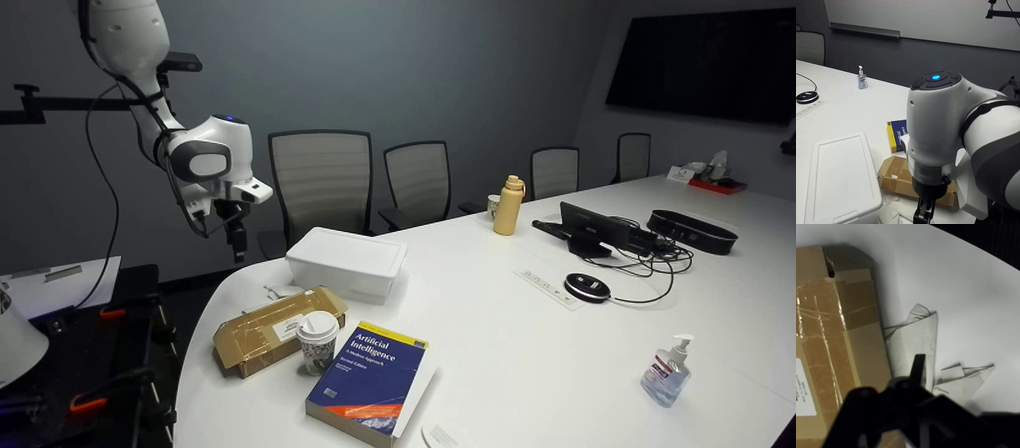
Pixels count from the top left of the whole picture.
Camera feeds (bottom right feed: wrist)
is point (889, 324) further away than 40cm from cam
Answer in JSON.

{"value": false}

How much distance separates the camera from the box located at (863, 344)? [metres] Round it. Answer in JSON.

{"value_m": 0.27}

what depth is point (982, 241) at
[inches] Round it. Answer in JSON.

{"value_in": 39}

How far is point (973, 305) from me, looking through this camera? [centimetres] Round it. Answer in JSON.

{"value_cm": 30}

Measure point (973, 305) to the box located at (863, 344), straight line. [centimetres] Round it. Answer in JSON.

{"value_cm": 15}

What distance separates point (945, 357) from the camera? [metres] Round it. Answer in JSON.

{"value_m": 0.32}

